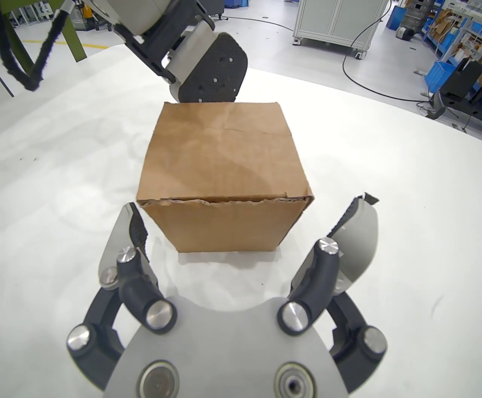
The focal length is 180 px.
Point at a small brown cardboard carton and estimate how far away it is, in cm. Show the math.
Pixel: (223, 182)
Edges: (140, 177), (305, 176)
Size in pixels = √((305 − 140)² + (177 − 176)²) = 165 px
Real size ≈ 7.8 cm
Depth = focal length × real size / size in pixels = 180 × 7.8 / 165 = 8.5 cm
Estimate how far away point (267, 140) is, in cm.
9.8
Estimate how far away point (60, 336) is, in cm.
11.8
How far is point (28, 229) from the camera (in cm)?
16.2
